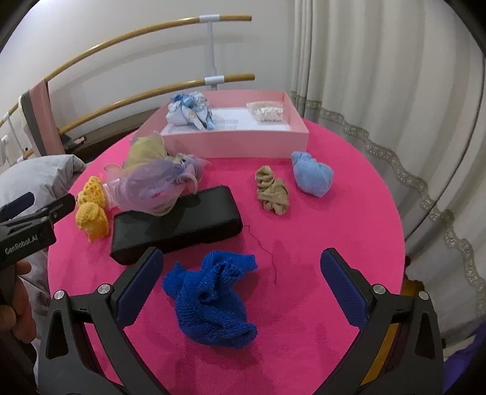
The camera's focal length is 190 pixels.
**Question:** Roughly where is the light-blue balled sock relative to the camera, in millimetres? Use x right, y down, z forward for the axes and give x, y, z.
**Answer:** (84, -23, 211)

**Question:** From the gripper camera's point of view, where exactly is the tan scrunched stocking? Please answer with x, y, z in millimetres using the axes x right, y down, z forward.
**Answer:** (34, -3, 203)

